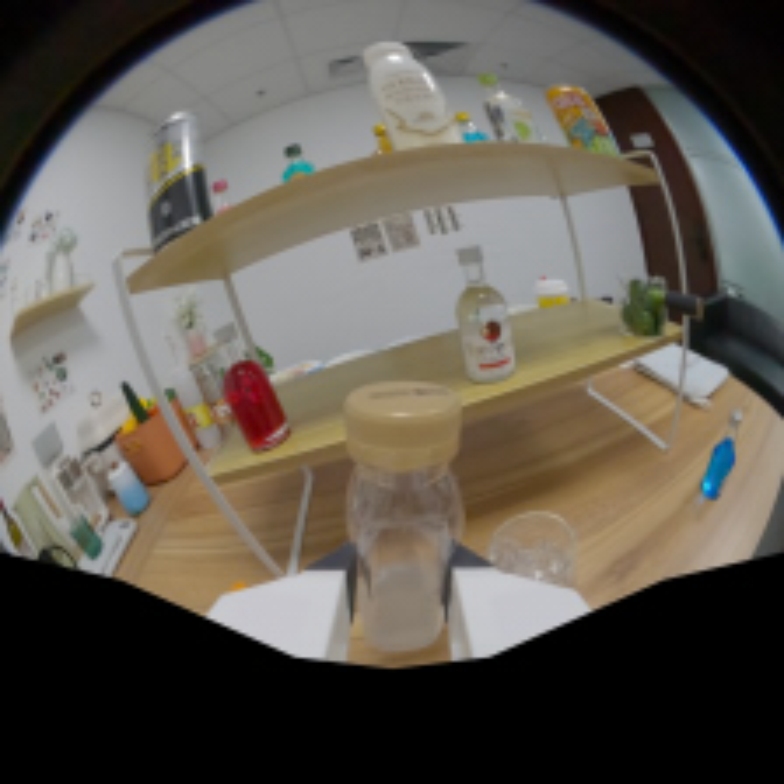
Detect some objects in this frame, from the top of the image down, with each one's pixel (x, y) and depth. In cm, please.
white bottle: [183, 386]; 60.1 cm
red liquid bottle: [250, 397]; 20.5 cm
terracotta plant pot: [152, 453]; 51.9 cm
clear drinking glass: [540, 544]; 19.3 cm

